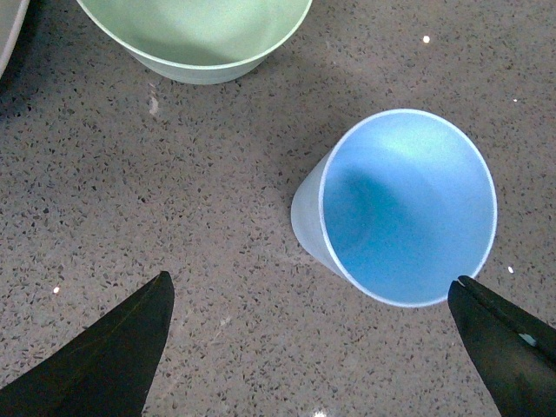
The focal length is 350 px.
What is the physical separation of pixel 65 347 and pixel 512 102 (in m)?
0.303

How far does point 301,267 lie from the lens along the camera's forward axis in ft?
0.674

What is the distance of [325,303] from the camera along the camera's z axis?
8.14 inches

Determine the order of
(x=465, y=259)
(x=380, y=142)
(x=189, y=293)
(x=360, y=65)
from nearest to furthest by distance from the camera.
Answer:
(x=465, y=259)
(x=380, y=142)
(x=189, y=293)
(x=360, y=65)

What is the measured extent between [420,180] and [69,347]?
0.513ft

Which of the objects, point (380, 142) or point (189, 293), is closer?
point (380, 142)

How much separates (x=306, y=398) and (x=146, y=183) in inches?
5.98

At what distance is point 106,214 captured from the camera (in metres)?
0.184

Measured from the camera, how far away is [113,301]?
18.2 centimetres

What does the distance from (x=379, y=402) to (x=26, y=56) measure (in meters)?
0.278

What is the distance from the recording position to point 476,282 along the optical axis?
0.093 metres

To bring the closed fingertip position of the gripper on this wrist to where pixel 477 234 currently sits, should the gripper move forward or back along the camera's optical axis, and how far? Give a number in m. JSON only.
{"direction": "forward", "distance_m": 0.040}

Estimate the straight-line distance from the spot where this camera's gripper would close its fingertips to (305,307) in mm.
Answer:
108

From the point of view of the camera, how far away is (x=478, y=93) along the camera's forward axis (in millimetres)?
246

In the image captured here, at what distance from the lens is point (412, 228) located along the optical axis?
175 millimetres

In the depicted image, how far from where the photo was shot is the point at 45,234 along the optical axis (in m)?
0.177

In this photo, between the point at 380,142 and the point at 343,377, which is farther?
the point at 343,377

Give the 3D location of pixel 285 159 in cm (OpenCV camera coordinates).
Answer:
(0.5, -3.2, 20.9)

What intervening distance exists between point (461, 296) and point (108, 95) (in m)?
0.193

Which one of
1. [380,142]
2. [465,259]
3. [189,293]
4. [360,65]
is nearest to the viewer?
[465,259]

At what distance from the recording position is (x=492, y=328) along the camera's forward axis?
83 mm

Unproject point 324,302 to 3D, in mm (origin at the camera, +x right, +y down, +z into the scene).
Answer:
(28, 53, 207)

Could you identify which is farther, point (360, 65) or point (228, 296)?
point (360, 65)

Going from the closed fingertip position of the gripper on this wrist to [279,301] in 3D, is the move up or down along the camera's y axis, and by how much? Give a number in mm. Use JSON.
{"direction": "down", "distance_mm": 30}

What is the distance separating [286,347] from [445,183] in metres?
0.123

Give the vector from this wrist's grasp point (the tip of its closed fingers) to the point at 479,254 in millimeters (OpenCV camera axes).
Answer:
(71, -5, 35)

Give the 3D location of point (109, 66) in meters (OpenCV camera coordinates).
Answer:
(-0.093, -0.081, 0.190)
